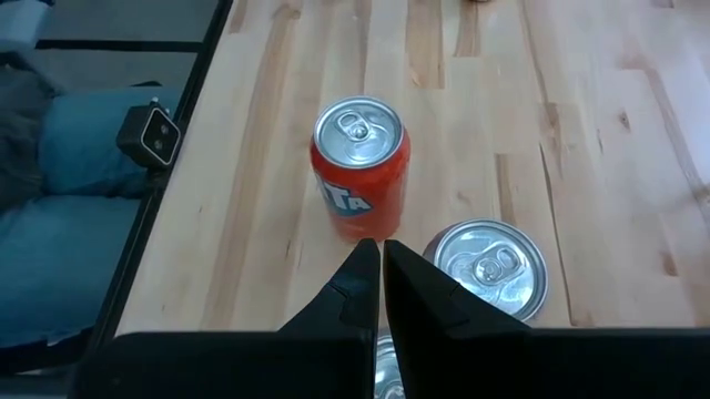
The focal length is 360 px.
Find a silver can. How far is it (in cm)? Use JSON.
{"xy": [487, 266], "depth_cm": 17.6}
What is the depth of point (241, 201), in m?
0.34
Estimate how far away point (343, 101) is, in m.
0.23
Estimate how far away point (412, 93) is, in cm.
38.5
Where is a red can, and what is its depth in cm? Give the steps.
Pixel: (357, 182)
Edges: (313, 169), (407, 169)
Apparent size = 407 - 313 = 94 px
Actual size ~ 5.9 cm
Distance from the camera = focal length * actual size / apparent size = 360 * 5.9 / 94 = 22.6 cm
